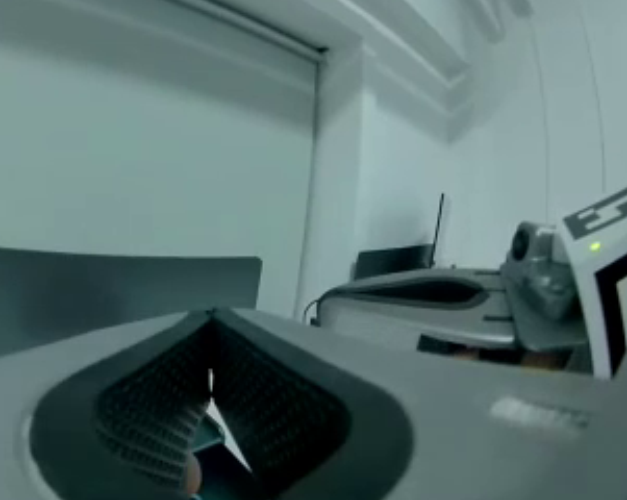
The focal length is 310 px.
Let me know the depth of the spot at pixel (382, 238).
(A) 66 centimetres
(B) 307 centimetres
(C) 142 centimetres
C
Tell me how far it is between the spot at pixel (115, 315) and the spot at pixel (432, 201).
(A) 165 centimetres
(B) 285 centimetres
A
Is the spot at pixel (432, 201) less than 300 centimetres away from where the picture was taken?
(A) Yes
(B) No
A
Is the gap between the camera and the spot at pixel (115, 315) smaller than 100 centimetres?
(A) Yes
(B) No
A
